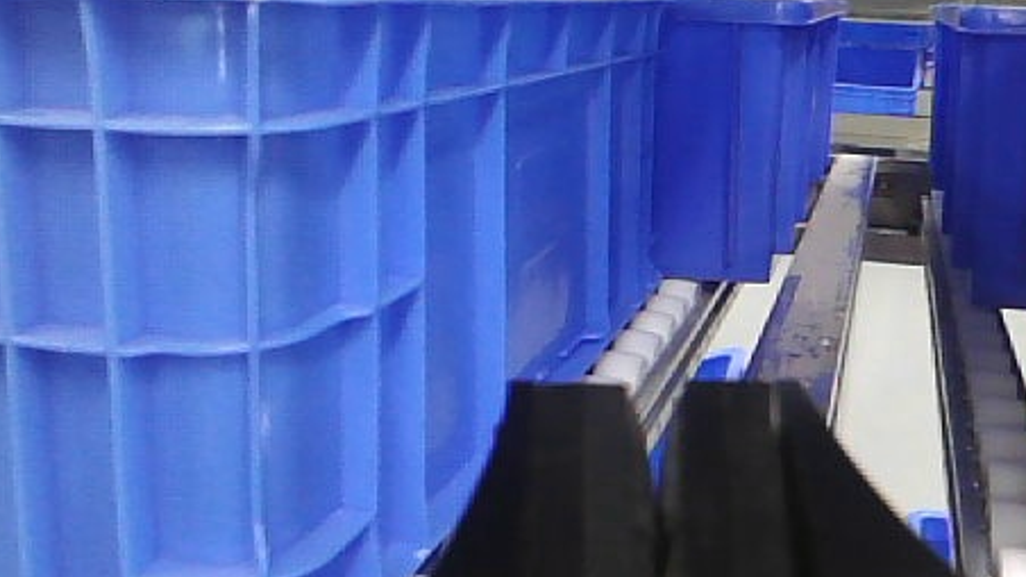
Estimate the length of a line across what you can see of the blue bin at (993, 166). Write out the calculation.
Real size: about 17.0 cm
Endpoints: (987, 304), (1001, 7)
Size in the image = sqrt((1001 - 987)^2 + (304 - 7)^2) = 297 px
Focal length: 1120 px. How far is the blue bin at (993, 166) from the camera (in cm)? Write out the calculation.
Depth = focal length * real size / size in the image = 1120 * 17.0 / 297 = 64.1 cm
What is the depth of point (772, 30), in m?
0.635
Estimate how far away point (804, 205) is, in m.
0.788
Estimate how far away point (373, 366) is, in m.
0.292
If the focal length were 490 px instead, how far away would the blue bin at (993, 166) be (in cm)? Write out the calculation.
Depth = focal length * real size / size in the image = 490 * 17.0 / 297 = 28.0 cm
